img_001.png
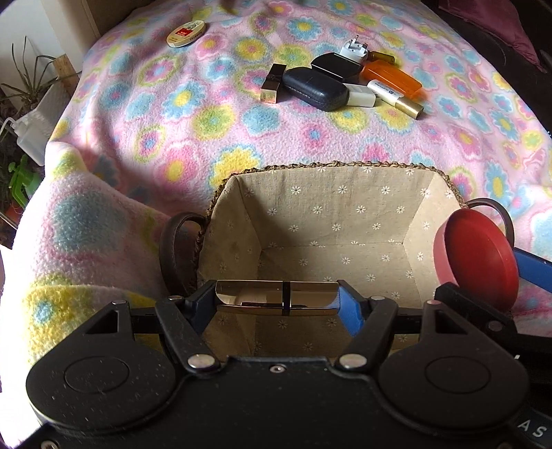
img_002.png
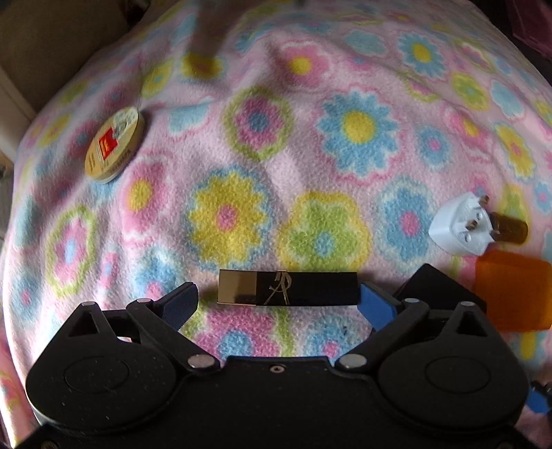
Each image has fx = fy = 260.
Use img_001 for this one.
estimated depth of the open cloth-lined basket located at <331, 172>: 23.6 cm.
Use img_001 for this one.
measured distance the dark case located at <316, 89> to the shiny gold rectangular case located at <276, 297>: 23.8 cm.
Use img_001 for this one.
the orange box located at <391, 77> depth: 30.9 cm.
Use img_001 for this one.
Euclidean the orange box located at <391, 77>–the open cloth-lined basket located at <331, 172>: 21.7 cm.
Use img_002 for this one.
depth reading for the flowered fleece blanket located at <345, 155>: 17.4 cm.
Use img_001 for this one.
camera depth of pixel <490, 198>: 24.5 cm.
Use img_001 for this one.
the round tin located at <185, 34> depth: 33.0 cm.
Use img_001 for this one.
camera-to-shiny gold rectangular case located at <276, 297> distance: 13.2 cm.
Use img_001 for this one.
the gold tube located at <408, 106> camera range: 27.9 cm.
